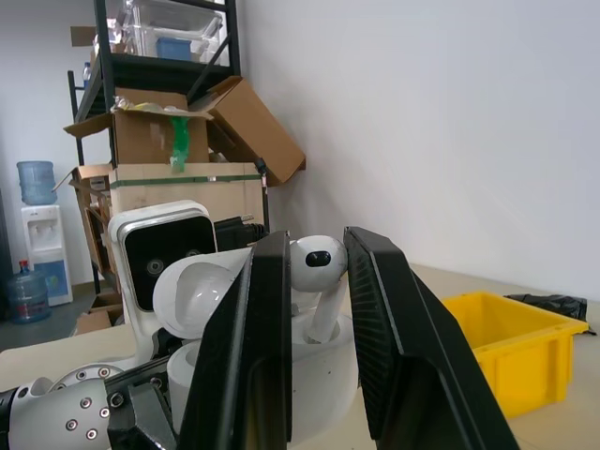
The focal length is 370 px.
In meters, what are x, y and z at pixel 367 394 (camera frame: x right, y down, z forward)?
(0.014, 0.033, 0.071)

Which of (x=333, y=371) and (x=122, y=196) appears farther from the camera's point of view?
(x=122, y=196)

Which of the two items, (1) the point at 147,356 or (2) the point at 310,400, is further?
(1) the point at 147,356

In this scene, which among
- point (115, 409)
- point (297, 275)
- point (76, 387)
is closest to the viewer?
point (297, 275)

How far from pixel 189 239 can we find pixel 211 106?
103.0 cm

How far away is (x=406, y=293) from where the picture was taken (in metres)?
0.067

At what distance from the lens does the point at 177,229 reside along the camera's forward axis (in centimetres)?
17.4

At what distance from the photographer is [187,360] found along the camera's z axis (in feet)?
0.381

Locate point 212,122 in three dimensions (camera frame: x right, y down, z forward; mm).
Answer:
(-256, -317, 1141)

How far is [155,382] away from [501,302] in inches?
16.60

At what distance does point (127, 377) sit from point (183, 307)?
0.172 ft

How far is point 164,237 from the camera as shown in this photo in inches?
6.77

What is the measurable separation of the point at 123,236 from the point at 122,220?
0.41 inches

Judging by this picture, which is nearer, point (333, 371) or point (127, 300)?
point (333, 371)

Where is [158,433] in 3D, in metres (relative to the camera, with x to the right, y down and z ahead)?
(-0.045, 0.069, 0.120)

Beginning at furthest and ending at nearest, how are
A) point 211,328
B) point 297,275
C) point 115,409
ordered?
point 115,409
point 297,275
point 211,328

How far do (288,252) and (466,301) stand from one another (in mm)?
432

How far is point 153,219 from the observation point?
17.3 cm

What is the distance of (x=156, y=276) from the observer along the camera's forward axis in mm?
172

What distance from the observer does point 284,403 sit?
6.2 cm

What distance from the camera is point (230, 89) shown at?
112.1 centimetres

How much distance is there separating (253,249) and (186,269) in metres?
0.070

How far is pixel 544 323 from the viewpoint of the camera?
39.0cm
